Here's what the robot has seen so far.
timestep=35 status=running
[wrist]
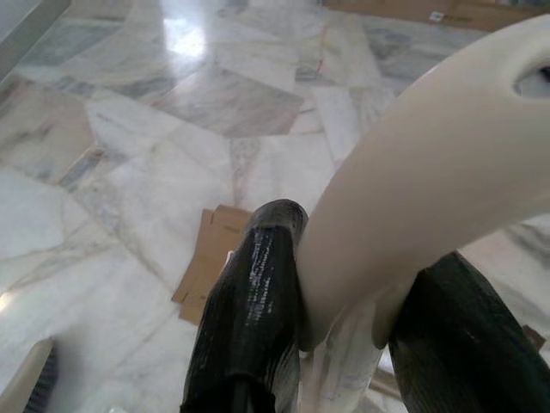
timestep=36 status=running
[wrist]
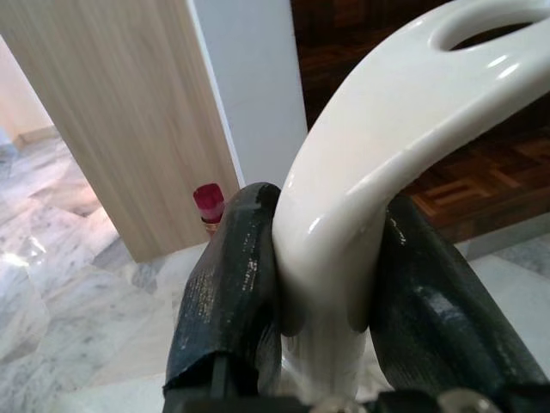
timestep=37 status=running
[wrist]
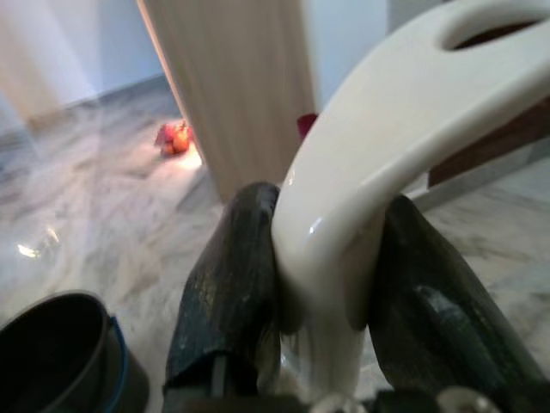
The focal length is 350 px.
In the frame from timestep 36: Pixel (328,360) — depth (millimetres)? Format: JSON {"answer_mm": 80}
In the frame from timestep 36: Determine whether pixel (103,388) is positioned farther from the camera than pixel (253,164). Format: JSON {"answer": true}
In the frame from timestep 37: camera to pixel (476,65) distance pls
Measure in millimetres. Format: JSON {"answer_mm": 68}
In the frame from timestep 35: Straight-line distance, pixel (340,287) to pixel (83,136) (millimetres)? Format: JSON {"answer_mm": 1168}
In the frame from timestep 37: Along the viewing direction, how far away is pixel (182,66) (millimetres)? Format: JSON {"answer_mm": 1068}
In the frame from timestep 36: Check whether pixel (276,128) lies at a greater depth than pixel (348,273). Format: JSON {"answer": true}
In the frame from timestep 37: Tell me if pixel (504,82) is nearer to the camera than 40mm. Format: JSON {"answer": false}
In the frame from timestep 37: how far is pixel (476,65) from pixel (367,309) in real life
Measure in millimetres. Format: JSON {"answer_mm": 54}
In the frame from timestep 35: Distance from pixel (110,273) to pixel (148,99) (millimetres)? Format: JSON {"answer_mm": 611}
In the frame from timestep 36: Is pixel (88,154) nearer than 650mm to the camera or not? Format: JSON {"answer": false}
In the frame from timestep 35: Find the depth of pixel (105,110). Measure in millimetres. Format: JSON {"answer_mm": 1113}
